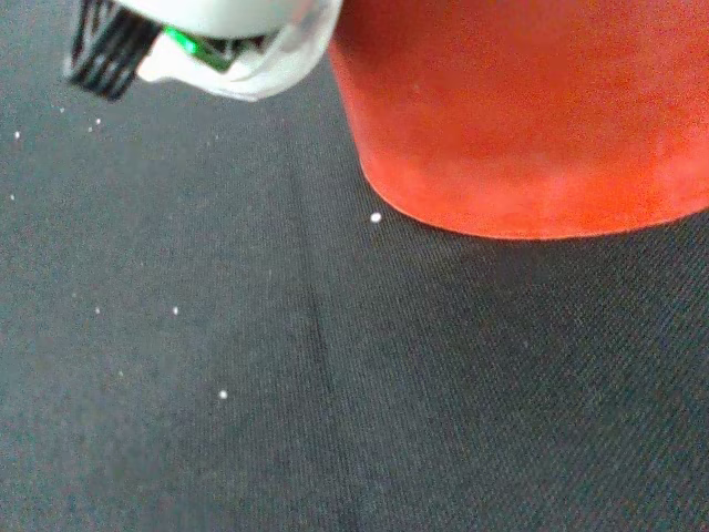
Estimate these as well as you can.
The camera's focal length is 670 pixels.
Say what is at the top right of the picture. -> A smooth red-orange object with a curved bottom edge
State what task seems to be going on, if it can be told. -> The task isn't clear from this photo, which just shows a red-orange object and a white device with black wires on a dark surface.
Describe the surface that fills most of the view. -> It is a dark grey or black textured surface, like cloth, dotted with small white specks.
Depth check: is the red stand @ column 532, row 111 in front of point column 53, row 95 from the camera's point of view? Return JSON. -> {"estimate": true}
